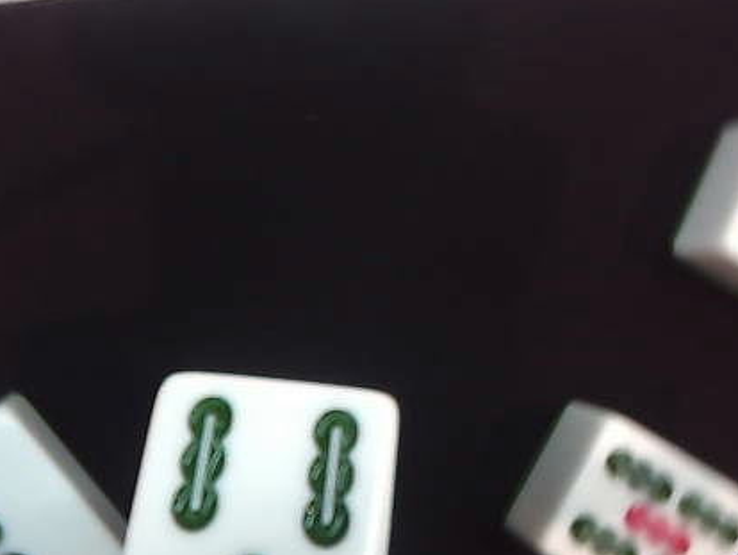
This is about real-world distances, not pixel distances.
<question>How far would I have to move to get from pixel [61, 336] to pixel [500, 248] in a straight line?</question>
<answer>roughly 100 millimetres</answer>
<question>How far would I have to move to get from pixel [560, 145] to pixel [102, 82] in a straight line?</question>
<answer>roughly 105 millimetres</answer>
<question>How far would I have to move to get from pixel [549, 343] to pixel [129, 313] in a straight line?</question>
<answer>roughly 98 millimetres</answer>
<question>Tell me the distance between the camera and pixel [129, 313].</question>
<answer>roughly 170 millimetres</answer>
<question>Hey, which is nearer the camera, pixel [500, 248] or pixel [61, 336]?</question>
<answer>pixel [61, 336]</answer>
